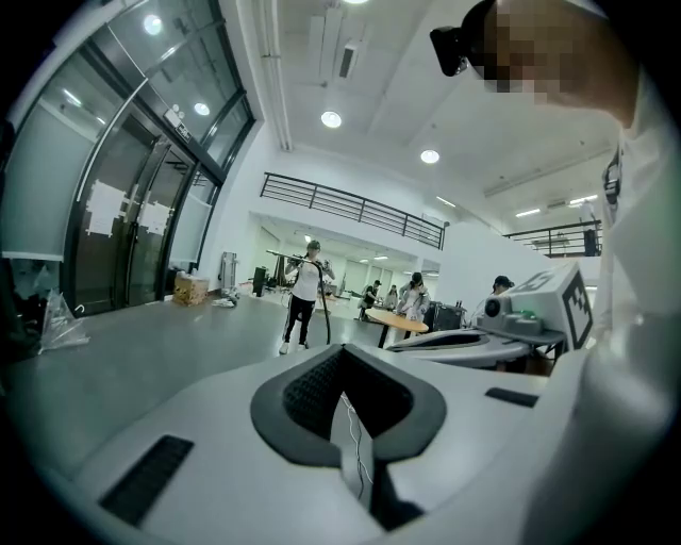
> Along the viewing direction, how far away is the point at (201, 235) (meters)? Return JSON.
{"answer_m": 2.8}
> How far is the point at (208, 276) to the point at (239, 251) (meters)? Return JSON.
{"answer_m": 1.4}
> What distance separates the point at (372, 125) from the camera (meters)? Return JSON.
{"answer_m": 3.9}
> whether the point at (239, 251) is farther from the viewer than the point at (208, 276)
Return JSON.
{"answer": true}
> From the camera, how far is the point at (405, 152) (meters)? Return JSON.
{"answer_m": 4.6}
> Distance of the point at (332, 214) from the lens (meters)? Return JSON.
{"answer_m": 4.7}
